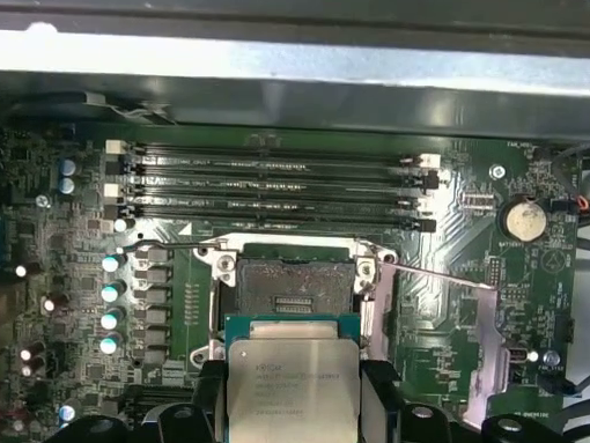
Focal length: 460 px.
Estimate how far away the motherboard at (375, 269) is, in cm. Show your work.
Actual span ≈ 28.4 cm
Endpoints: (25, 289), (574, 258)
Span in the image = √((574 − 25)² + (289 − 258)²) = 550 px
Distance = focal length × actual span / span in the image = 460 × 28.4 / 550 = 23.8 cm
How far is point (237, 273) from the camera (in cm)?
23.0
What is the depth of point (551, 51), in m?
0.08
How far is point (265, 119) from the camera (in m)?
0.22
